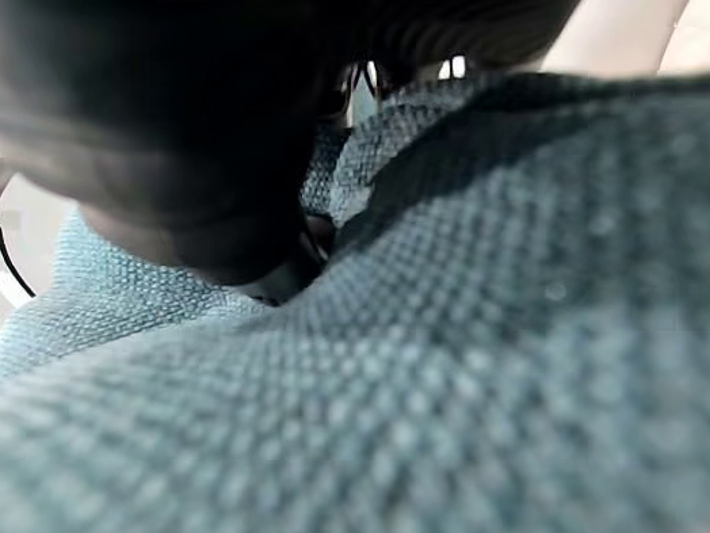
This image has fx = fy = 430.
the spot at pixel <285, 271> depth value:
3.6 in
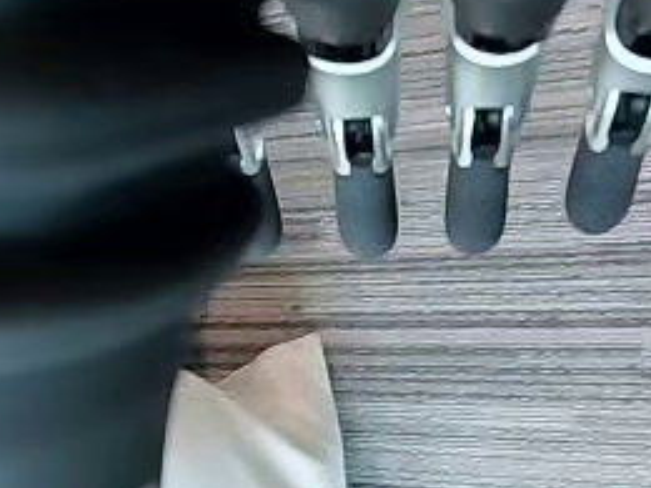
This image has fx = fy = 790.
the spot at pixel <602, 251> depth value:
24.2 in
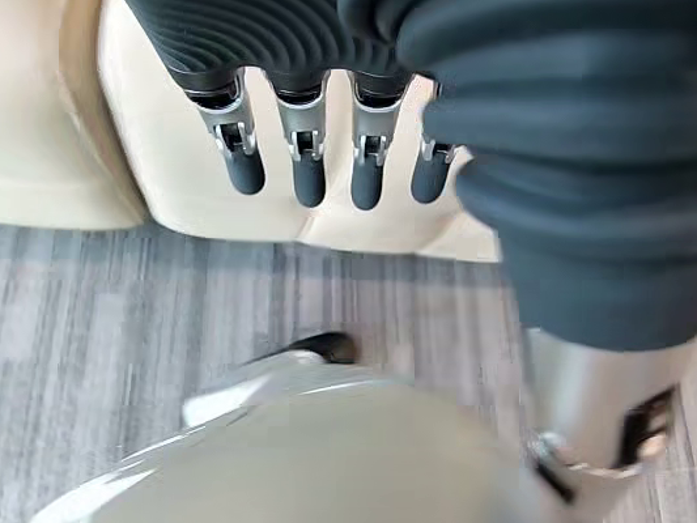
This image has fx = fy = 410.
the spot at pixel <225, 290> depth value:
25.3 in
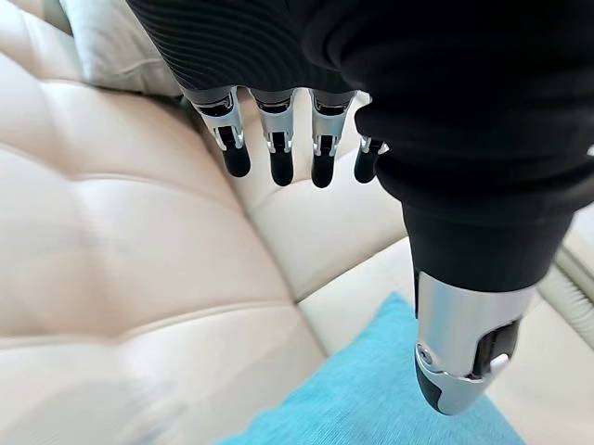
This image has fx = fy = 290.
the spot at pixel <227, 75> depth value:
3.3 in
